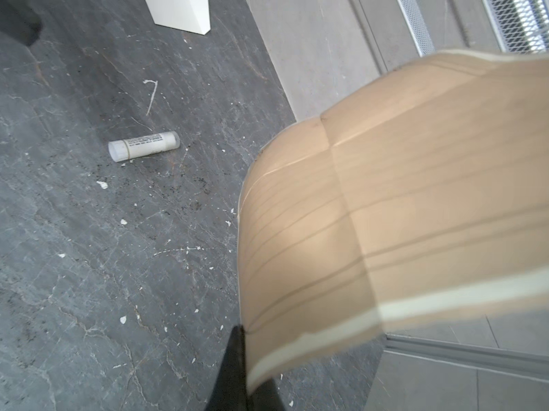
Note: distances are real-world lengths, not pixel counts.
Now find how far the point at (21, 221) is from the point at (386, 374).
About 0.833 m
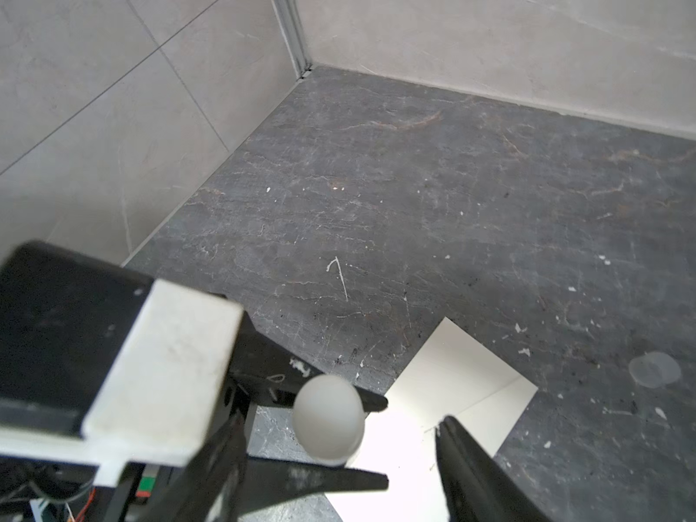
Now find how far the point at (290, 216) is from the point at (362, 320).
About 0.214 m
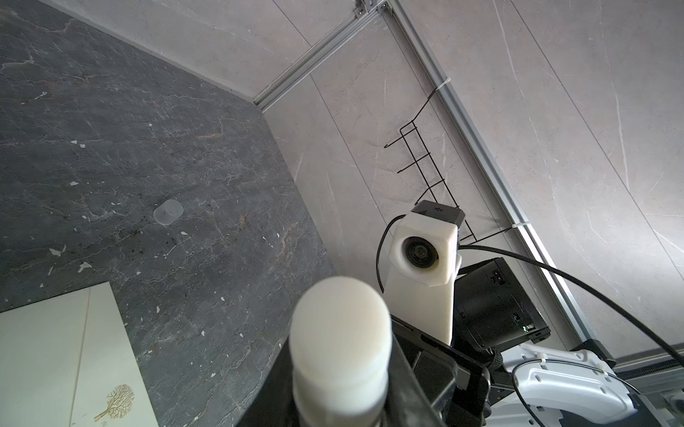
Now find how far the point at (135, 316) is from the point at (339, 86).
About 0.674 m
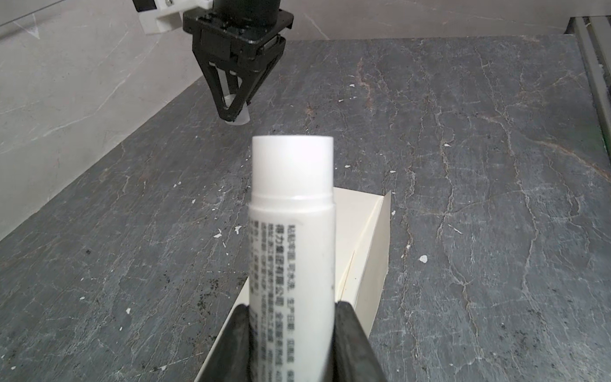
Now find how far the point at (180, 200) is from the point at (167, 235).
About 0.054 m
